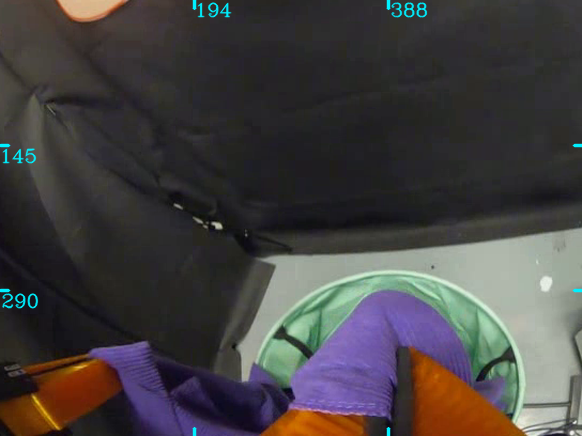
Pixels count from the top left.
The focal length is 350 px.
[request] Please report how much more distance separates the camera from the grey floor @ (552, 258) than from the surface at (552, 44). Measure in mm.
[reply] Just about 301 mm.
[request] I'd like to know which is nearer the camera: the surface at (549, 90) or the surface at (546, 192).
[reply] The closer one is the surface at (549, 90).
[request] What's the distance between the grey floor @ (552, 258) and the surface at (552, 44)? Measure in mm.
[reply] Around 628 mm.
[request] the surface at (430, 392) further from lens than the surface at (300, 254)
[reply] no
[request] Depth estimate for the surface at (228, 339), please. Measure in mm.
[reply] Roughly 1126 mm.
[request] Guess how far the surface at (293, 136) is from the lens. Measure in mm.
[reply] That's 753 mm.
